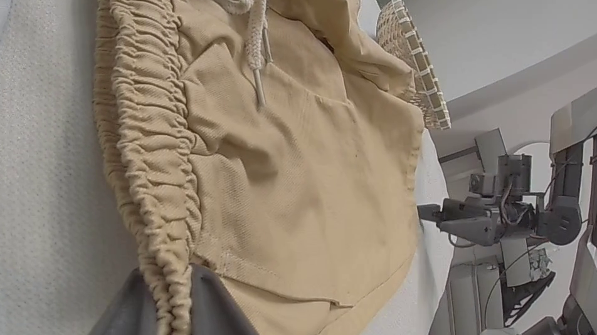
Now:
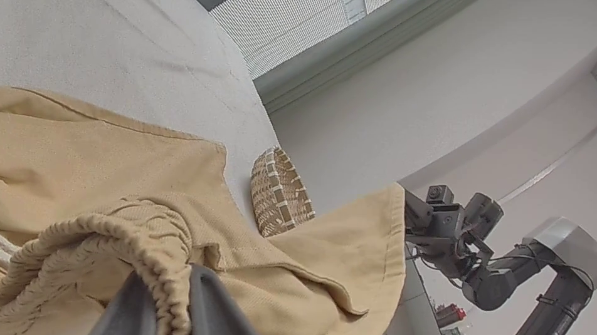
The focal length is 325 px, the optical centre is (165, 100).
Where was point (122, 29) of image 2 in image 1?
out of view
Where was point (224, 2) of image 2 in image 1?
out of view
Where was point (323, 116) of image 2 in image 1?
[427, 3]
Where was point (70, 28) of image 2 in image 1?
out of view
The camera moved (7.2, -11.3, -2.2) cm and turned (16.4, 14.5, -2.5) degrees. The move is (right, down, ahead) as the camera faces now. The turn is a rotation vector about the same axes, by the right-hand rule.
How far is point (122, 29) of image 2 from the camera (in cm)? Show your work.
Match in image 1: out of view, so can't triangulate
Depth by eye ≈ 53.3 cm
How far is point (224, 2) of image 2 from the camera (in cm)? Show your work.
Match in image 1: out of view, so can't triangulate
Depth by eye ≈ 151.3 cm
